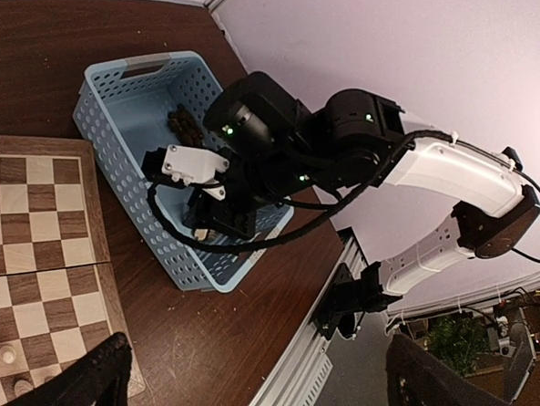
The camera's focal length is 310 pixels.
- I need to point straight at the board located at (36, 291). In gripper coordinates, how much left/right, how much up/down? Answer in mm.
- left: 206 mm, then down: 86 mm
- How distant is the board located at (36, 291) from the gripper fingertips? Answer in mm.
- about 246 mm
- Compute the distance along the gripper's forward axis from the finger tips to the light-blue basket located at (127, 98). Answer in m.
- about 0.362 m
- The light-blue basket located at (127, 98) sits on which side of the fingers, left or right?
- left
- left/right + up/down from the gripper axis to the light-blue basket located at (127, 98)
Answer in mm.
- left: 193 mm, then up: 50 mm
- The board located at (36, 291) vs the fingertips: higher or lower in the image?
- higher
